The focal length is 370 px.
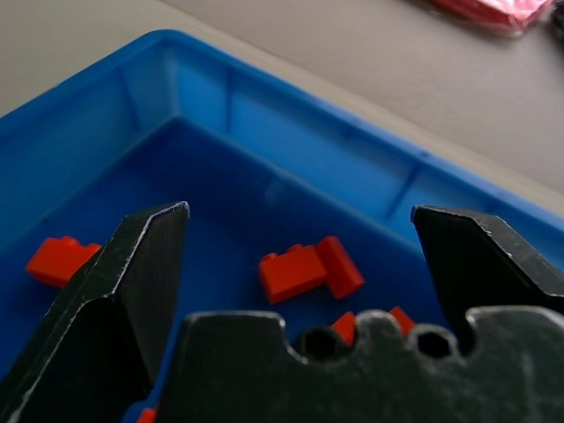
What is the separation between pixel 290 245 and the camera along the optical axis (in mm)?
212

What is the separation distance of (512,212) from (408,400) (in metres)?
0.153

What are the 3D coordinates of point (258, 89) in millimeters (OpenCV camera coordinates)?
(-13, -68, 206)

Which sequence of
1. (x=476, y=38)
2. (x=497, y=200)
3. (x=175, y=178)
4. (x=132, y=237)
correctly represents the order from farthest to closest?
(x=476, y=38) → (x=175, y=178) → (x=497, y=200) → (x=132, y=237)

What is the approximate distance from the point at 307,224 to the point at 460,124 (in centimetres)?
14.8

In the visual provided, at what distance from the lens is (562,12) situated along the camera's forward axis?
32.6 cm

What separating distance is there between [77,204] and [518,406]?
0.219m

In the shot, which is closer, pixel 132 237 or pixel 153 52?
pixel 132 237

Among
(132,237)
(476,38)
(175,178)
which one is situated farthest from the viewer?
(476,38)

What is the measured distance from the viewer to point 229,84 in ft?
0.701

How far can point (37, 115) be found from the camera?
0.565 feet

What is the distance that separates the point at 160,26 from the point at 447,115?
247 mm

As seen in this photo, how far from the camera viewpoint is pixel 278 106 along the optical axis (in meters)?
0.206

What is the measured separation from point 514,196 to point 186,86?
19.1 centimetres

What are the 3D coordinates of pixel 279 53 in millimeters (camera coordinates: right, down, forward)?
(-2, -130, 303)

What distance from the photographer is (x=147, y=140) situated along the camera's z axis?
238mm

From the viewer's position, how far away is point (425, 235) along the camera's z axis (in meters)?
0.097

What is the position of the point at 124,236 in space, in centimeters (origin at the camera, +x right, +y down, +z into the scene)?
(-3.0, 0.5, 7.1)

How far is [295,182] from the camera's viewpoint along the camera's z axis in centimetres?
23.1

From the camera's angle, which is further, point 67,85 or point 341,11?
point 341,11

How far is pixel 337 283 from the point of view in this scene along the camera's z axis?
0.616 feet

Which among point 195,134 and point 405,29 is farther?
point 405,29

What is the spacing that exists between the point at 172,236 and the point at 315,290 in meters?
0.120
